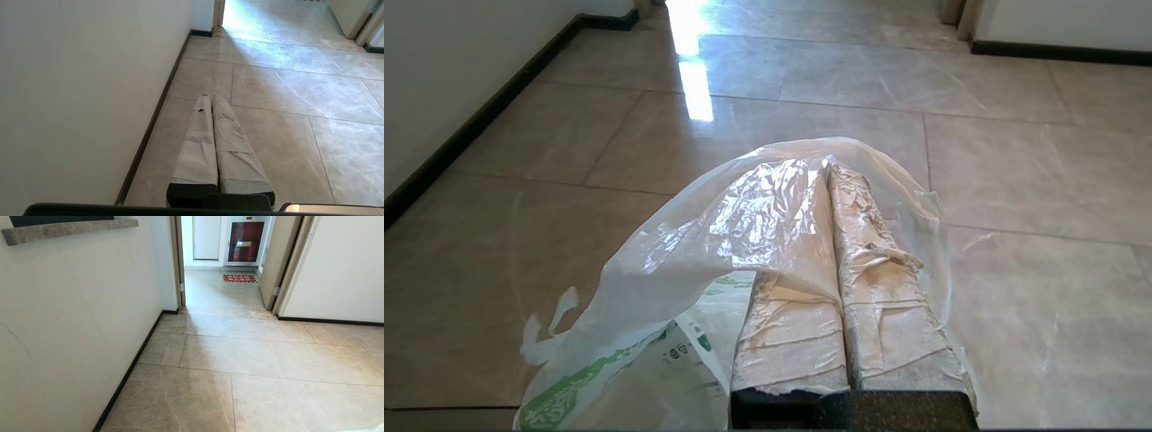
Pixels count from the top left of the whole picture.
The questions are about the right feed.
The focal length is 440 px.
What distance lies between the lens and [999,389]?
0.713m

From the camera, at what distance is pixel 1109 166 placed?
105.4 cm

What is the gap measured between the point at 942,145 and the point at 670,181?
68.6 centimetres

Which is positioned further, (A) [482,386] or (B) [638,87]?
(B) [638,87]

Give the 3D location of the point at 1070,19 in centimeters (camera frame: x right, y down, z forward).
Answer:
(92.9, -60.5, 131.0)

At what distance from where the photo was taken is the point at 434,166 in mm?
1092

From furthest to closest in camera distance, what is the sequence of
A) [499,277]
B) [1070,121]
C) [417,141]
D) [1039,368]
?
[1070,121], [417,141], [499,277], [1039,368]

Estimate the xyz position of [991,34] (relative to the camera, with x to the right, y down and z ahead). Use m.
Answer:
(0.716, -0.583, 1.383)

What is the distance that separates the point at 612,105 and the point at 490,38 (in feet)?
1.166

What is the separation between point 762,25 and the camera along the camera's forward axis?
1595 millimetres

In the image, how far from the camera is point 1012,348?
75.7 cm

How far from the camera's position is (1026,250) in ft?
2.938

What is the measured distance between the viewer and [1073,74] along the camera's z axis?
133.3 cm

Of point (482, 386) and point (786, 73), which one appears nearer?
point (482, 386)

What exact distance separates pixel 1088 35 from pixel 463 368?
1.816m

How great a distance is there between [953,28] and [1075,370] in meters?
1.253

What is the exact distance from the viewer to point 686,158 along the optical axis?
111.6 cm

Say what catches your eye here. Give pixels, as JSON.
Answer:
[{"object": "bag", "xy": [674, 266]}]
